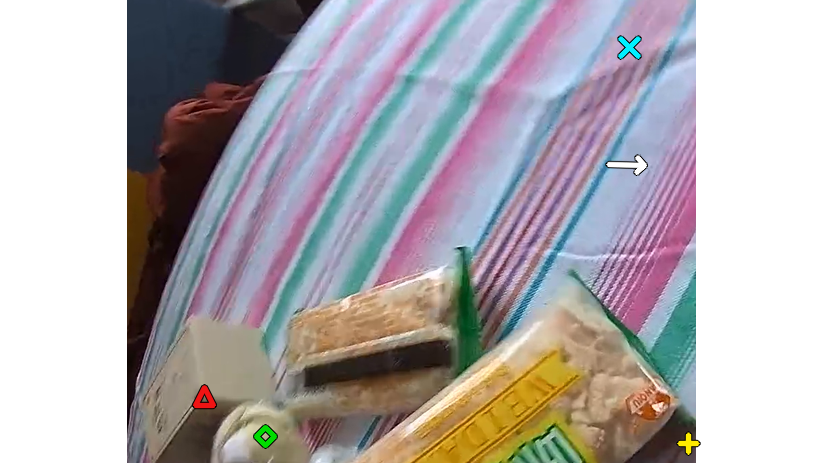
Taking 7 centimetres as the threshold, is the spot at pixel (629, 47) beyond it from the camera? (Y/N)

Y

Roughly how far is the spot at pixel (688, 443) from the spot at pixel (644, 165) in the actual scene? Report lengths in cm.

9.6 centimetres

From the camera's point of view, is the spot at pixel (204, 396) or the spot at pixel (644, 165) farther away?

the spot at pixel (204, 396)

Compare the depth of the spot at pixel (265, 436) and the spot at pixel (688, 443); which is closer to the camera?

the spot at pixel (688, 443)

